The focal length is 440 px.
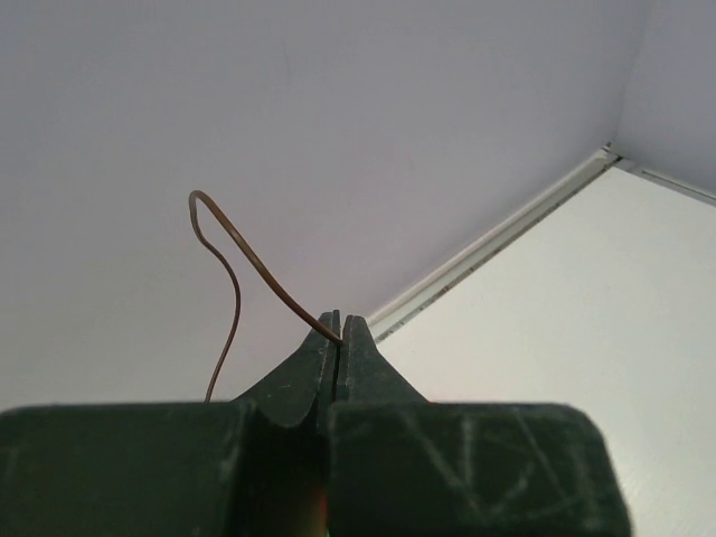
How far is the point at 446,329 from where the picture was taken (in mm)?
521

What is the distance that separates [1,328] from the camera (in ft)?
0.980

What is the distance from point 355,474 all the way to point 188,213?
1.110ft

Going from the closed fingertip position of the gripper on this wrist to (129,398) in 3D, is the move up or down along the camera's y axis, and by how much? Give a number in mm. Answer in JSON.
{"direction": "down", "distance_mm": 99}

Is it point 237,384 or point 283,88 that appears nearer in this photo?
point 283,88

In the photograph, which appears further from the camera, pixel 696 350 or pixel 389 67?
pixel 696 350

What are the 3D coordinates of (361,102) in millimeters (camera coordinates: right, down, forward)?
(0, -149, 376)

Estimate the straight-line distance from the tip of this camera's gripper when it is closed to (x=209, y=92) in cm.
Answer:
22.4

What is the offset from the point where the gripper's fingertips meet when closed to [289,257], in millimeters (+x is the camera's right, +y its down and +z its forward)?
(-64, -33, 277)

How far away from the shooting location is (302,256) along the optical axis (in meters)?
0.438

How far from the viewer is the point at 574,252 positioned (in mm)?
567

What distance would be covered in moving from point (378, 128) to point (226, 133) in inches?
5.76

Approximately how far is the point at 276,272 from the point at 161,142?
169 mm

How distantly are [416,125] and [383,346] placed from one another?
0.250 m

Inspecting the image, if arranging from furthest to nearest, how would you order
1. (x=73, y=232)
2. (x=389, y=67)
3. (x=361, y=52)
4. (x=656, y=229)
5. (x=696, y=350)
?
(x=656, y=229) > (x=696, y=350) > (x=389, y=67) > (x=361, y=52) > (x=73, y=232)

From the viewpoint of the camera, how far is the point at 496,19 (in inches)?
16.36

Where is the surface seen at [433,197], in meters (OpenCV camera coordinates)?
(0.084, -0.090, 0.512)

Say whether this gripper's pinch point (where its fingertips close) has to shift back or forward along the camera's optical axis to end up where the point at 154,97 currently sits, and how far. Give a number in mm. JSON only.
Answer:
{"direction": "forward", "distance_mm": 127}

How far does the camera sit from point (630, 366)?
0.454 m

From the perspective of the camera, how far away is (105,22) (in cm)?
24.0

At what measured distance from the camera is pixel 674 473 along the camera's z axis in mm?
383

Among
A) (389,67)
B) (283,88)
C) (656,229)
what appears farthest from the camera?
(656,229)

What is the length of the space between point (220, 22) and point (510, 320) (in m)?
0.415

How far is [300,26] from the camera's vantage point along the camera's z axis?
307 millimetres

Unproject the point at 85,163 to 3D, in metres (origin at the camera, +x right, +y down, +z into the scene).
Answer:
(-0.174, -0.070, 0.274)

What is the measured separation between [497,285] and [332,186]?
0.857 feet

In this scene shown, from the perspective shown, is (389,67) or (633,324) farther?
(633,324)
